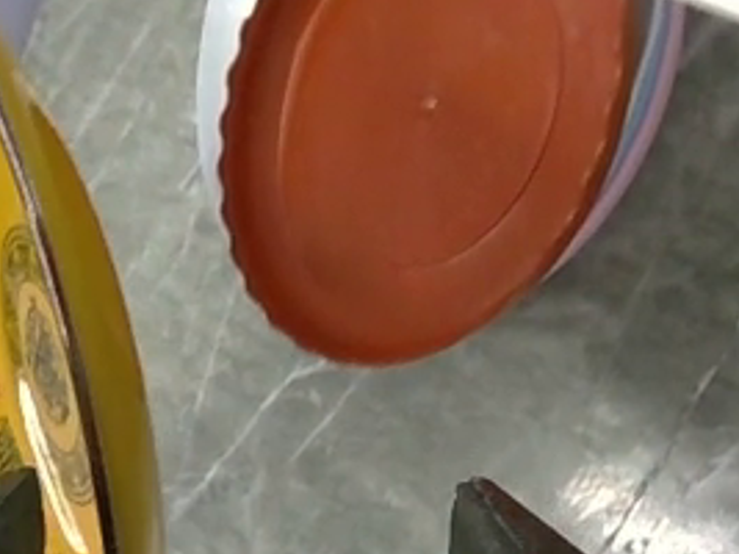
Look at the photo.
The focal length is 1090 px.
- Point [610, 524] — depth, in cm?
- 35.3cm.
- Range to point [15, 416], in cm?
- 23.8cm.
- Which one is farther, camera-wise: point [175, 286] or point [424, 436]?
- Point [175, 286].
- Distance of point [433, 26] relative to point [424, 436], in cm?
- 15.0cm.
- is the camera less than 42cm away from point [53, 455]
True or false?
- True.
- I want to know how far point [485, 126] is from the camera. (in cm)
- 33.9cm.
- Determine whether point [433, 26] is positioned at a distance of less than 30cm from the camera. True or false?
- False.
